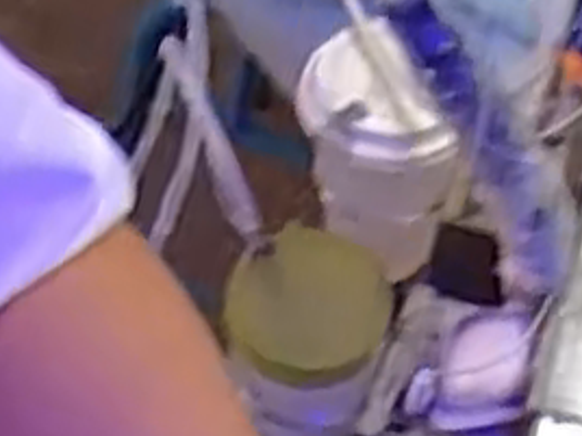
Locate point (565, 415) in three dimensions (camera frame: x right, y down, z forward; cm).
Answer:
(11.6, 8.4, 58.2)

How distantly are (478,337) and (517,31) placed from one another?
1.116ft

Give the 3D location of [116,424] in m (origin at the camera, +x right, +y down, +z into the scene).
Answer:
(-0.042, 0.050, 0.346)

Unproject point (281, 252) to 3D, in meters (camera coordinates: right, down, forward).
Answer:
(-0.004, 0.016, 0.659)

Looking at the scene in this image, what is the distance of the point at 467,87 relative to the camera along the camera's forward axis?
1.834 feet

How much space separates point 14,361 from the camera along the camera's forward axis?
351mm

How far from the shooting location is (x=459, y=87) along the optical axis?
0.559 metres

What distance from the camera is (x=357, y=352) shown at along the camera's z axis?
65.0cm

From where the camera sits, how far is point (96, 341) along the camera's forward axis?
36.1 centimetres

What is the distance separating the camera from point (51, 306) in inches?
14.25

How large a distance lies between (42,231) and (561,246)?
33.2 cm

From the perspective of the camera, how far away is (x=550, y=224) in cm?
59.8

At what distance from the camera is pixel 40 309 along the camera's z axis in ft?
1.181

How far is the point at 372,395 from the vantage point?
671mm
